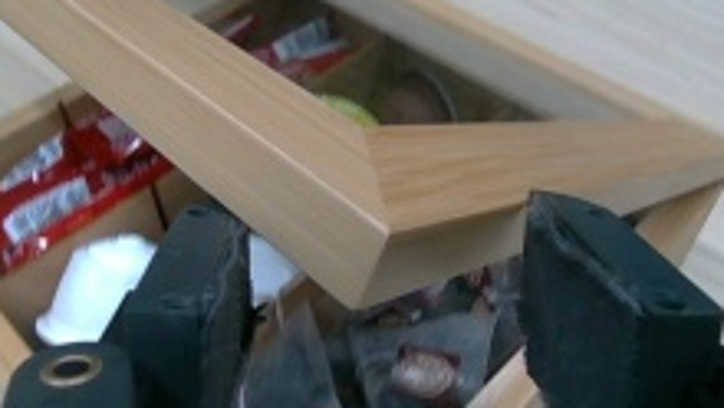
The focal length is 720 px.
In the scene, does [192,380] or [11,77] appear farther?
[11,77]

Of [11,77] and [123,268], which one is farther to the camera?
[11,77]

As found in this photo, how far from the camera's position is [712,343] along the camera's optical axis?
0.226ft

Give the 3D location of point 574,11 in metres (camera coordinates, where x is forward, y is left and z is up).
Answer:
(0.470, -0.137, 0.125)

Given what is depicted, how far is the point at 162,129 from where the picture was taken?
4.09 inches

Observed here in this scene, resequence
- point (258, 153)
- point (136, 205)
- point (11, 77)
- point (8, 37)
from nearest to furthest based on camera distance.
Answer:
point (258, 153), point (136, 205), point (11, 77), point (8, 37)

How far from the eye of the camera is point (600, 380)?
0.07 meters

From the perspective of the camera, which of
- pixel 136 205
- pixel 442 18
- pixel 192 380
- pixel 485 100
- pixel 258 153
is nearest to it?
pixel 192 380

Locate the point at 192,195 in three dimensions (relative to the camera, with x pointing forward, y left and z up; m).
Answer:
(0.280, 0.067, 0.003)

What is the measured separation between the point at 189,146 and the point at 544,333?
2.11 inches

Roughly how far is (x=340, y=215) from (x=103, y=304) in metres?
0.17

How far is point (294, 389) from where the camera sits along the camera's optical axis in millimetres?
228

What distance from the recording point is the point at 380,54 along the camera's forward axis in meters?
0.33

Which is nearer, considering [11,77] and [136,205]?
[136,205]

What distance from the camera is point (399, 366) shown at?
0.23 m

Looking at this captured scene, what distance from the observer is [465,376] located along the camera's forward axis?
8.90 inches

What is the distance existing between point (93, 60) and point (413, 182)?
0.187 ft

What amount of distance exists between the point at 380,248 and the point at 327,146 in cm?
1.9

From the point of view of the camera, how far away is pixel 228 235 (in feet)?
0.27

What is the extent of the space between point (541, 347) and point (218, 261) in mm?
40

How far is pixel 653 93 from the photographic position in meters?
0.41

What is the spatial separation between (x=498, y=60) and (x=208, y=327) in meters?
0.27

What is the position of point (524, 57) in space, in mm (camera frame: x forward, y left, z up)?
(312, -70, 63)
